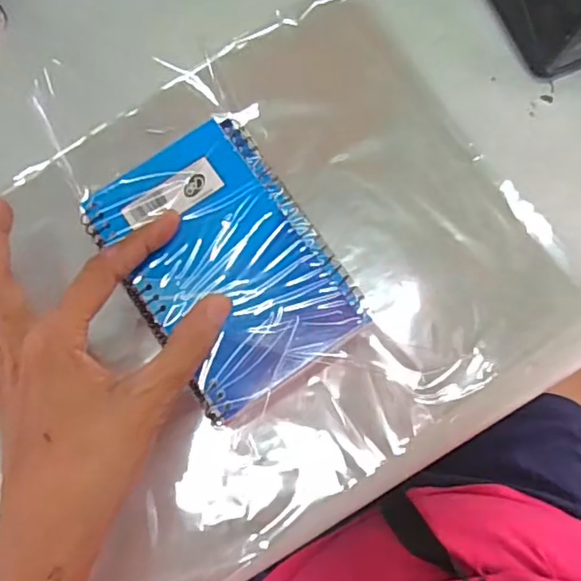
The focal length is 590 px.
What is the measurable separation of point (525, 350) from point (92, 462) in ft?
0.790

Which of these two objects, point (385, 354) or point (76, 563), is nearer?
point (76, 563)

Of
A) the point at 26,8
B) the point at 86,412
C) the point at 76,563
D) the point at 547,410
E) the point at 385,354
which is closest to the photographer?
the point at 76,563

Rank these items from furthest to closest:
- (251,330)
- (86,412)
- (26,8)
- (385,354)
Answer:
(26,8)
(385,354)
(251,330)
(86,412)

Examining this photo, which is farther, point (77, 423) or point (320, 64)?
point (320, 64)

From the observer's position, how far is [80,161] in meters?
0.348

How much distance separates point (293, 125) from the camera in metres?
0.367

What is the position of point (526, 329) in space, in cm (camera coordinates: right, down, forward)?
(13.6, 2.3, 34.1)

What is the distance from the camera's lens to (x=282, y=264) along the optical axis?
294mm

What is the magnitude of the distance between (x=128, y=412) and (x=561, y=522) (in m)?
0.340

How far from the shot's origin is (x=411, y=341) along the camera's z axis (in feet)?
1.116

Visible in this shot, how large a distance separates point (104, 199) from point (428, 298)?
188 mm

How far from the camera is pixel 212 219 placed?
0.976 feet

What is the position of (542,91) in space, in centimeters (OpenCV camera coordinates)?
(15.9, -12.6, 37.3)

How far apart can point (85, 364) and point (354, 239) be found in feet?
0.560

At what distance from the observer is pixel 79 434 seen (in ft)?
0.791

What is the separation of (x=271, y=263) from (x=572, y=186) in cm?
20.2

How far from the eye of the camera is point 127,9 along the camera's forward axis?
0.386 meters

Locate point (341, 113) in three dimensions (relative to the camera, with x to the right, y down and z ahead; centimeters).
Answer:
(3.2, -11.2, 37.1)

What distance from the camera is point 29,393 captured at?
242 millimetres

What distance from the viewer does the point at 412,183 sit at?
0.359m

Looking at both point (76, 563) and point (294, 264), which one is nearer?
point (76, 563)

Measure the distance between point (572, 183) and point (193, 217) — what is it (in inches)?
9.24
